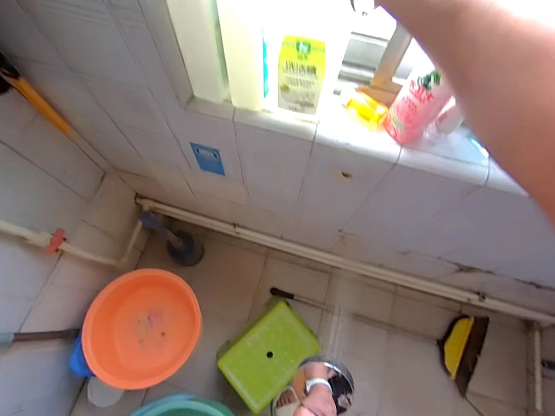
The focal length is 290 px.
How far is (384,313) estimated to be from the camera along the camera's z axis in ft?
4.257

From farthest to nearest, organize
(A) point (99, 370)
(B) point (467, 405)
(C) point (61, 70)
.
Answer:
(B) point (467, 405) > (A) point (99, 370) > (C) point (61, 70)

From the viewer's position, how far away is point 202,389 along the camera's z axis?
1.103 meters

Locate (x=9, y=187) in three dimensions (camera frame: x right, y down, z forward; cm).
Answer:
(-60.8, -4.7, 66.4)

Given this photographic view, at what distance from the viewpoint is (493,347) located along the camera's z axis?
1.264m

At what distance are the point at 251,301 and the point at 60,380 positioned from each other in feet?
2.290

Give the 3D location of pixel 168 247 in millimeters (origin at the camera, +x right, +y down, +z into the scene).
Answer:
(-436, 159, 1171)

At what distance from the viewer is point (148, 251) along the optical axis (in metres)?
1.299

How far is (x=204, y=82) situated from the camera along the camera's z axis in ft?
1.680

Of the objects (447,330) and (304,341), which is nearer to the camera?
(304,341)

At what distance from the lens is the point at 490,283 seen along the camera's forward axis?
3.811 ft

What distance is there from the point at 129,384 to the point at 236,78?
1004 millimetres

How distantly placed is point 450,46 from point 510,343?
5.053 feet

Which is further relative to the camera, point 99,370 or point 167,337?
point 167,337

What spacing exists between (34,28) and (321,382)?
78.9 cm

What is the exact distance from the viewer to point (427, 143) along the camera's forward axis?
1.697 ft

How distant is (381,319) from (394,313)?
65mm

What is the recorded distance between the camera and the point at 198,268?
126.2 centimetres

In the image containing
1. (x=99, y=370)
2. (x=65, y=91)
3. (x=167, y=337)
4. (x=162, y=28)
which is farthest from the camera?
(x=167, y=337)

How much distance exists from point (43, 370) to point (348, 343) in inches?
43.35

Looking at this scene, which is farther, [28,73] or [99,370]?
[99,370]

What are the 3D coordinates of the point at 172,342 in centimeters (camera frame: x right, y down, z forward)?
(-36.2, 46.3, 100.6)

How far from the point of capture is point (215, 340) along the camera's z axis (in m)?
1.194
